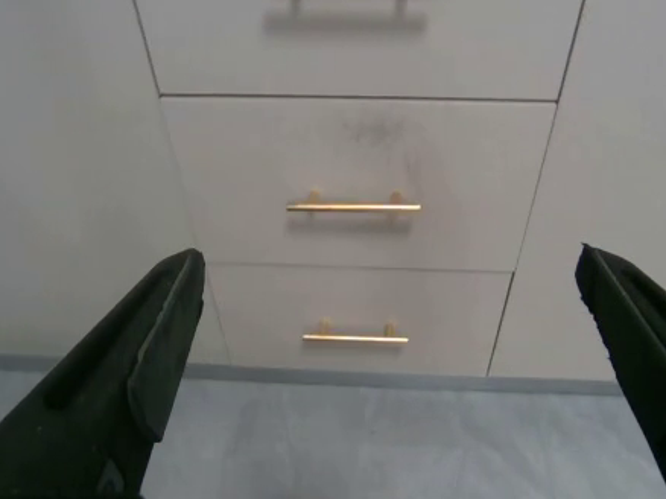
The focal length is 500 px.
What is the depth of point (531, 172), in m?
0.583
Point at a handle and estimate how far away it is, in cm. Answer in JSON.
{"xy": [309, 206], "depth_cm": 61.6}
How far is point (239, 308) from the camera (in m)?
0.769
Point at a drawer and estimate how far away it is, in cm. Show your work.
Location: (444, 47)
Edges: (149, 50), (567, 50)
Apparent span = 567 − 149 = 418 px
Real span ≈ 41.7 cm
Depth = focal length × real span ÷ apparent span = 500 × 41.7 ÷ 418 = 49.9 cm
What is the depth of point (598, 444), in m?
0.798
